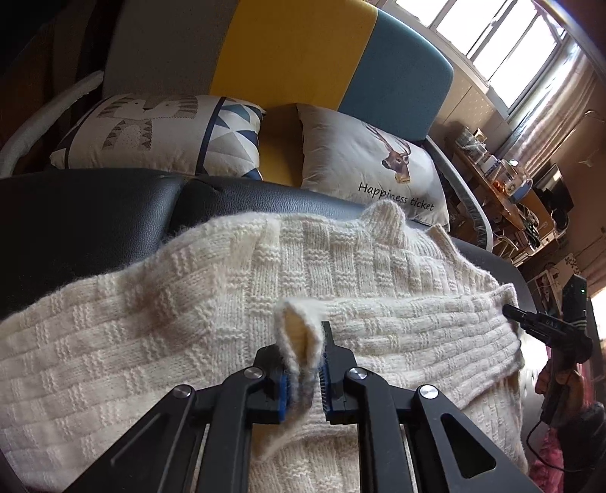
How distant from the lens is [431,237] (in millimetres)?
262

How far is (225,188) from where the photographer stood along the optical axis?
20.1cm

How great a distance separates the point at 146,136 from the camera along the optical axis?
0.318 m

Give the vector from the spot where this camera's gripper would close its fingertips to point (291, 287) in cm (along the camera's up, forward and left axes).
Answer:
(2.0, 2.3, 0.6)

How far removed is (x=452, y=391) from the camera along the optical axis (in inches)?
5.99

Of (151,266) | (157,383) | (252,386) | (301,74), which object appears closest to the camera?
(252,386)

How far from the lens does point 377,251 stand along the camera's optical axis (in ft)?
0.651

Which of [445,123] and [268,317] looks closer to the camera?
[268,317]

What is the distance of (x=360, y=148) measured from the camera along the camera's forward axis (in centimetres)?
51.9

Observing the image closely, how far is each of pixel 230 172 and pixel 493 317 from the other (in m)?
0.503

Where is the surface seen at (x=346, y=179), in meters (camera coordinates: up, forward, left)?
(0.200, 0.508, -0.105)

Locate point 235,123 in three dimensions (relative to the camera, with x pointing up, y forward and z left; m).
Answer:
(0.300, 0.414, 0.140)

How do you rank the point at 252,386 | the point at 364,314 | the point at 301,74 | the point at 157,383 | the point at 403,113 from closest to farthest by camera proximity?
the point at 252,386 < the point at 157,383 < the point at 364,314 < the point at 301,74 < the point at 403,113

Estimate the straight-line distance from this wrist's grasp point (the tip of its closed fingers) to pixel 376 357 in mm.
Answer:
60

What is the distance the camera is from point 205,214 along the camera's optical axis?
0.180m

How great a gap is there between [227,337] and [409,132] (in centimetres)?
86.9

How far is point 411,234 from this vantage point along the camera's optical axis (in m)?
0.236

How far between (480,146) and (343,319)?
129.4cm

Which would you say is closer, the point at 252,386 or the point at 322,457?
the point at 252,386

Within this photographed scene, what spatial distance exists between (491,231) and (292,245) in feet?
2.269

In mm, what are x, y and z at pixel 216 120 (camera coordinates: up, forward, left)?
(299, 388, 175)

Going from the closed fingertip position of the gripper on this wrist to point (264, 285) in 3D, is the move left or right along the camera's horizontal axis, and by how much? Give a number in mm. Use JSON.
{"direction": "left", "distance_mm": 23}

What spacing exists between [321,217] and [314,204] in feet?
0.156

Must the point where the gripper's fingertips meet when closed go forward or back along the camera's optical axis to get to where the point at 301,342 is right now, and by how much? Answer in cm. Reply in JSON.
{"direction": "back", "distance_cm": 3.7}

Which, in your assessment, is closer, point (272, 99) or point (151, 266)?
point (151, 266)

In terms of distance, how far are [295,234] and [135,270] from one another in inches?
4.63

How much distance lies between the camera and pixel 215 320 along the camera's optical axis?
12.1cm
